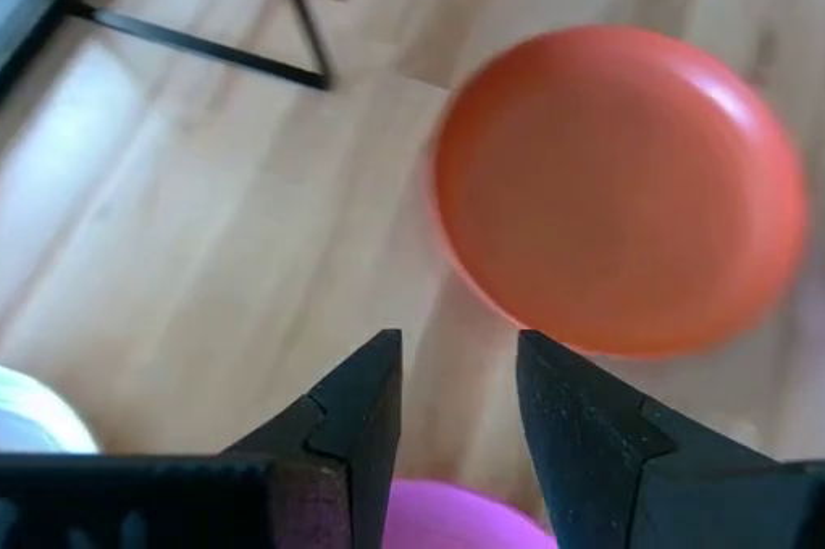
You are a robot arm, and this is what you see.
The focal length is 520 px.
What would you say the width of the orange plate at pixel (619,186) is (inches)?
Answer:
approximately 7.7 inches
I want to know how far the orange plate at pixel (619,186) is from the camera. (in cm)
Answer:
approximately 30.5 centimetres
